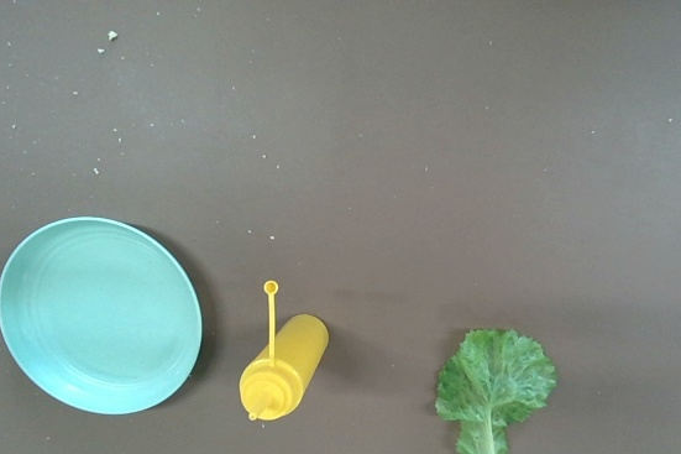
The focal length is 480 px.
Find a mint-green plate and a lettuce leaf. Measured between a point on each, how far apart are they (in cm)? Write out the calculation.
Mint-green plate: at (101, 321), depth ≈ 48.6 cm
Lettuce leaf: at (497, 380), depth ≈ 48.0 cm
Gap in the image plane ≈ 40.8 cm
Depth gap = 48.6 - 48.0 = 0.6 cm
Distance = √(gap in the image plane² + depth gap²) = √(40.8² + 0.6²) = 40.8 cm
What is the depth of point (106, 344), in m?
0.49
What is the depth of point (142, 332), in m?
0.49
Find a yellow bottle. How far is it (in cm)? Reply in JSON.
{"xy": [274, 380], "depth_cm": 34.4}
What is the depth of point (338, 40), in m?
0.43
